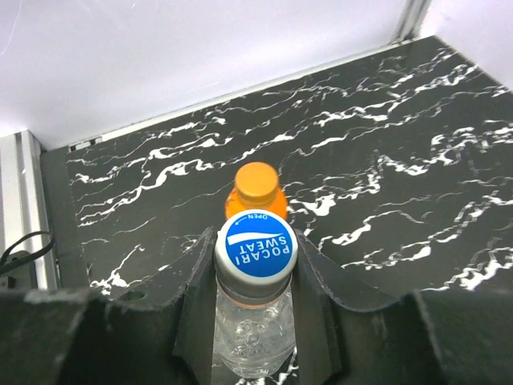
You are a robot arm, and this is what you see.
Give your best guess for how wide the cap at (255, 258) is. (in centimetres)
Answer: Around 2.9 cm across.
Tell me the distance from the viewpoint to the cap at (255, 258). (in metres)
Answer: Close to 0.109 m.
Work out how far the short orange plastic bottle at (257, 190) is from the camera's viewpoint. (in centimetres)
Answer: It's about 27.7 cm away.
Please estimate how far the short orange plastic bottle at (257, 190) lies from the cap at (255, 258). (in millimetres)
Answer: Looks like 170 mm.
